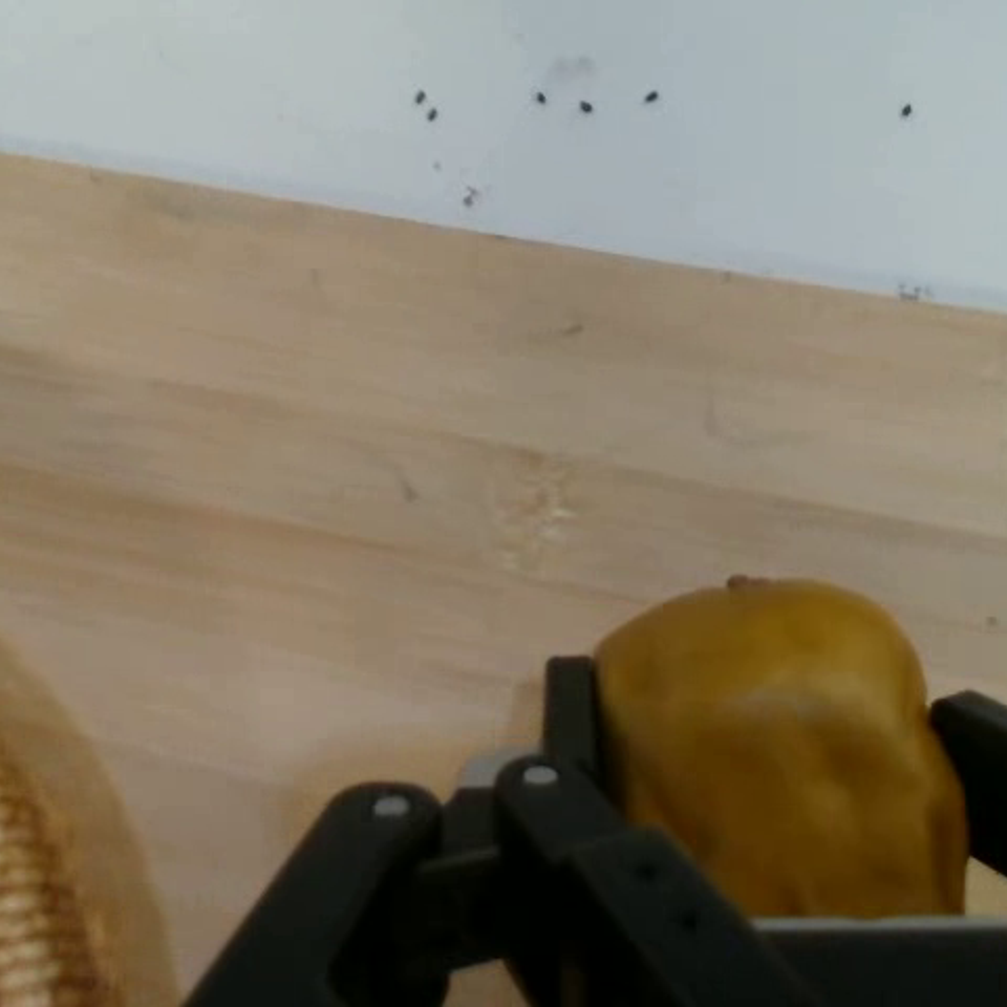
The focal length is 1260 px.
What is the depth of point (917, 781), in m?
0.15
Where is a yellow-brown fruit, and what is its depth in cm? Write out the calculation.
Position in the image: (773, 743)
Edge pixels: (611, 768), (935, 735)
Apparent size = sqrt((935 - 611)^2 + (768 - 735)^2) = 326 px
Real size: about 4.1 cm
Depth = focal length * real size / apparent size = 1260 * 4.1 / 326 = 15.8 cm
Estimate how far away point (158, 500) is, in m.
0.25
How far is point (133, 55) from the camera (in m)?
0.31
